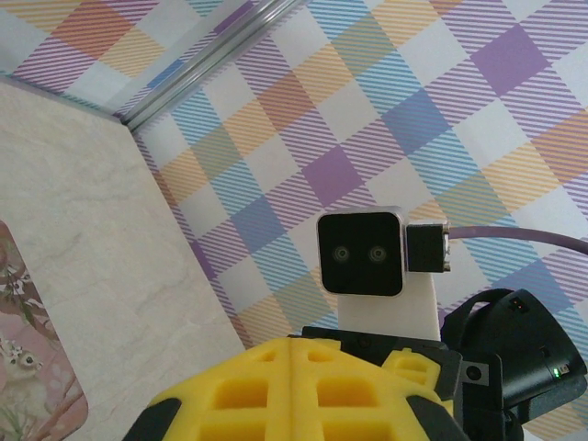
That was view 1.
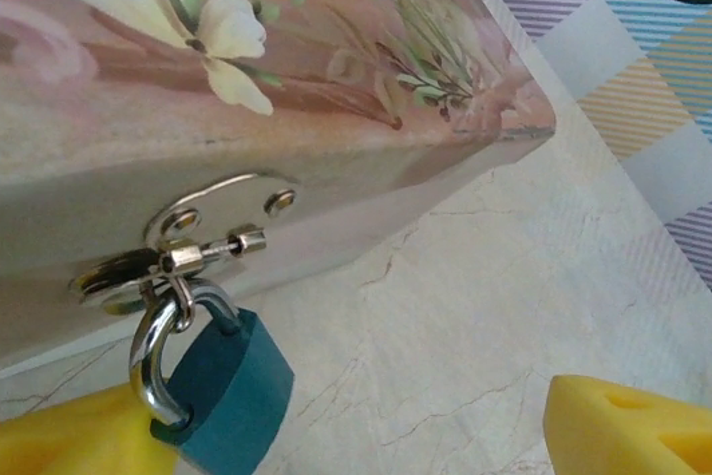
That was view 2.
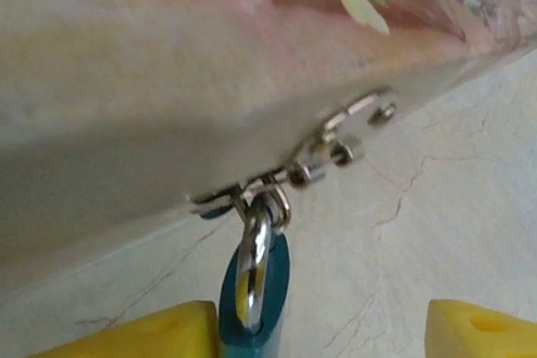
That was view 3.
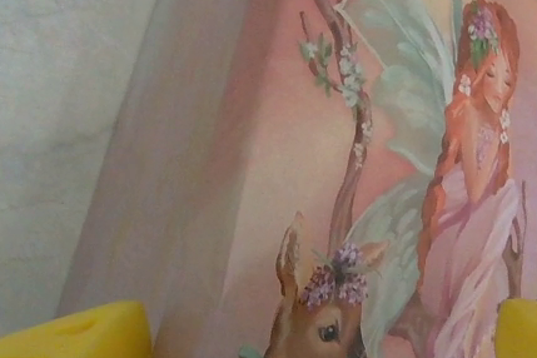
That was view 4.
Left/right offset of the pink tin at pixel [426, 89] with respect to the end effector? Right: 26 mm
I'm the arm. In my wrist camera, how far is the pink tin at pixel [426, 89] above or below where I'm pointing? Up: 30 mm
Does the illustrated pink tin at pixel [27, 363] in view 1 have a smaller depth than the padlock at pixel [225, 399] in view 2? No
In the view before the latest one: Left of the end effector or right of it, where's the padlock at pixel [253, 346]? Left
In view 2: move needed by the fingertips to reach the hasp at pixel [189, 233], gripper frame Left: 24 mm / up: 37 mm / back: 5 mm
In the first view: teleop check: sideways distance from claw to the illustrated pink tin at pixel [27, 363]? Left: 180 mm
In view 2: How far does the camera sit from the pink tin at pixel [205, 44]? 65 mm
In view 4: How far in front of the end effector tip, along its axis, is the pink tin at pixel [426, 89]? 47 mm
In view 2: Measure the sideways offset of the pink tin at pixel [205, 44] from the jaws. Left: 20 mm
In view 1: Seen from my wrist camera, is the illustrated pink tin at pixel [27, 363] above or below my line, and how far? Down: 122 mm
